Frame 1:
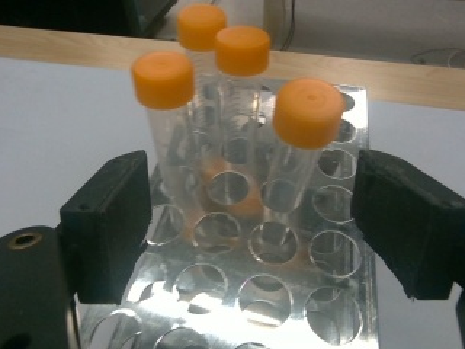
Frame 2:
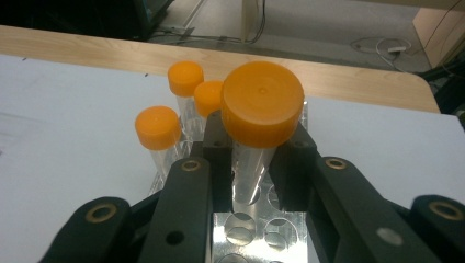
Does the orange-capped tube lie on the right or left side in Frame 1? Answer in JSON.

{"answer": "right"}

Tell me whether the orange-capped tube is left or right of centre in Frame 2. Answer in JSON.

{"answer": "left"}

